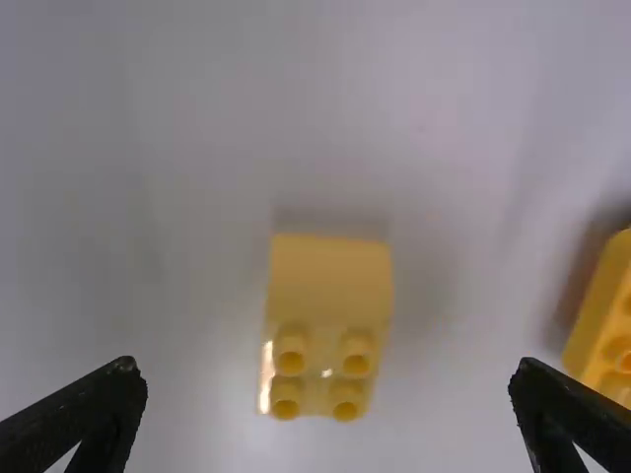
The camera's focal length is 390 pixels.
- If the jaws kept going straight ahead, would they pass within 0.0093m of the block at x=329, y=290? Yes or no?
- no
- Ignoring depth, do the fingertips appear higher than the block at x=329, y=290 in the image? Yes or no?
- no
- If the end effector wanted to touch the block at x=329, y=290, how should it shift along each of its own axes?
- 0.001m right, 0.021m up, 0.008m forward
